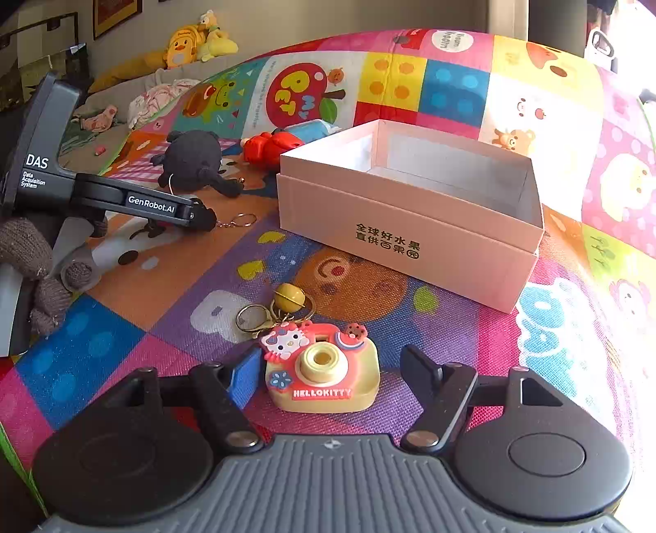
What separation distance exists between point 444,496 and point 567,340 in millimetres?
192

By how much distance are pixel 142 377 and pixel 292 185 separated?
0.181 meters

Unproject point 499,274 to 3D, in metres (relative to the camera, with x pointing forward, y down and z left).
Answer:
(0.177, -0.001, -0.109)

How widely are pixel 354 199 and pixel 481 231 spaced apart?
0.089 m

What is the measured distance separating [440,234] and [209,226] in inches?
6.99

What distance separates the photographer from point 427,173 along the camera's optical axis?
1.166 ft

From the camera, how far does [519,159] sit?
282 mm

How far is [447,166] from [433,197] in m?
0.195

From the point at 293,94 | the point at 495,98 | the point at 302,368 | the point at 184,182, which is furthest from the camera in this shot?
the point at 293,94

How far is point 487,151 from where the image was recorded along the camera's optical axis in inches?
11.83

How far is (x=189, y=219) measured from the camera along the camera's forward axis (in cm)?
18.0

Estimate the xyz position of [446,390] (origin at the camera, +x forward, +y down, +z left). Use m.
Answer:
(0.077, 0.032, -0.032)

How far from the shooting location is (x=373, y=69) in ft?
1.327

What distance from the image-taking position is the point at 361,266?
229 millimetres

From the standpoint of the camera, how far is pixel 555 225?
33.3cm

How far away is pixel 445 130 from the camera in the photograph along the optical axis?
0.405 m

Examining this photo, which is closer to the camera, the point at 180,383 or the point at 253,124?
the point at 180,383

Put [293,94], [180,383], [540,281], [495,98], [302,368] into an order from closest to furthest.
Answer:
[180,383], [302,368], [540,281], [495,98], [293,94]

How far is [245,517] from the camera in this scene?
35mm

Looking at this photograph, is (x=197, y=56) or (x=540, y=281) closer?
(x=540, y=281)

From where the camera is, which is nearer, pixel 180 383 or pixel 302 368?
pixel 180 383

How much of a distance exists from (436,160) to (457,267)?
0.206m

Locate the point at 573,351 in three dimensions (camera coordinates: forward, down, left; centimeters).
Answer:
(15.6, 5.2, -16.5)
